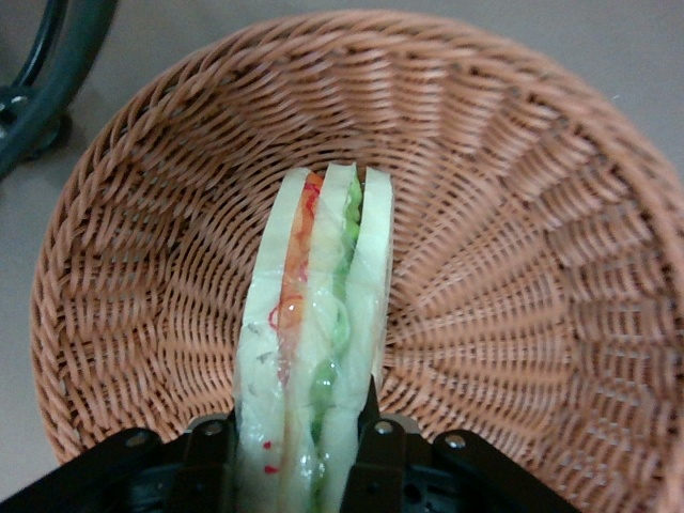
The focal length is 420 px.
Seen from the camera, the sandwich @ 317,353 lies at a depth of 13 cm.
The range from the camera to the basket @ 513,258 is 20 cm.
The straight-line distance between the basket @ 513,258 and the sandwich @ 317,353 is 12 cm.
The camera's distance to the surface at 442,435 comes out to 11 cm.
From the lens, the surface at 5,305 is about 25 cm away.
As for the surface at 418,70 and the surface at 79,398, the farther away is the surface at 79,398.
